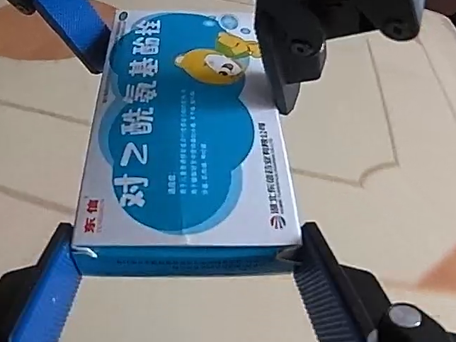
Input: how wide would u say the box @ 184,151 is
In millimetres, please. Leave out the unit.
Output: 59
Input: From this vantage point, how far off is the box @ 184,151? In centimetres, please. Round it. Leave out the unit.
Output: 13
